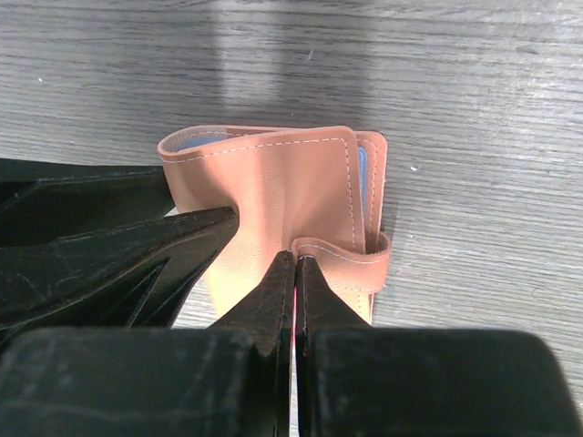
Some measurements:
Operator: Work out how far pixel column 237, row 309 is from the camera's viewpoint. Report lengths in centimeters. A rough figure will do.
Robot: About 9 centimeters.
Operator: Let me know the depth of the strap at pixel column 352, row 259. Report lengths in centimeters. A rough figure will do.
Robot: About 14 centimeters.
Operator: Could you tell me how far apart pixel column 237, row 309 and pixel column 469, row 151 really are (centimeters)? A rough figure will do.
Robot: About 9 centimeters, straight-line.
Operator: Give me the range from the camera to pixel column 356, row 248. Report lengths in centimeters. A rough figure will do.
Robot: 14 centimeters, roughly.
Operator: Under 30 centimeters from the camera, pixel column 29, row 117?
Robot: Yep
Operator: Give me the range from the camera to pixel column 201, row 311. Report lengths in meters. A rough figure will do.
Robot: 0.21 meters or so.
